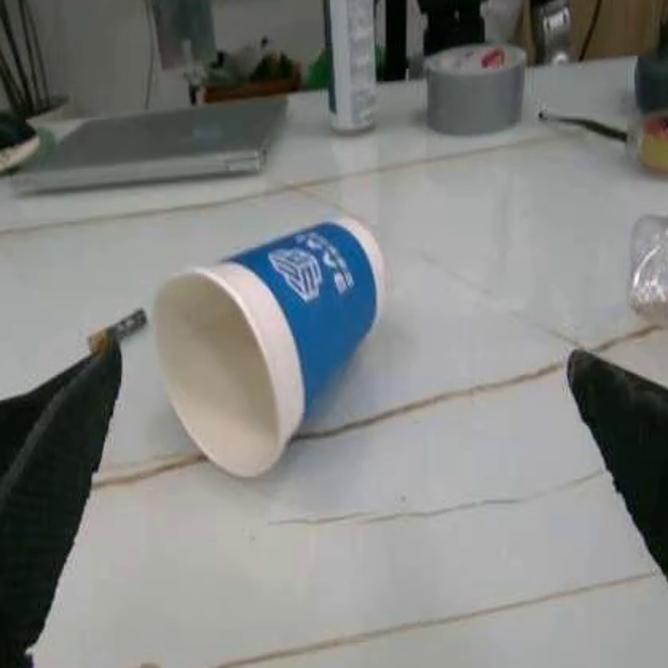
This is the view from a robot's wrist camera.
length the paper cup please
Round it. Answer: Roughly 12 centimeters.
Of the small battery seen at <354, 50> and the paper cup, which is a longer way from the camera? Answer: The small battery.
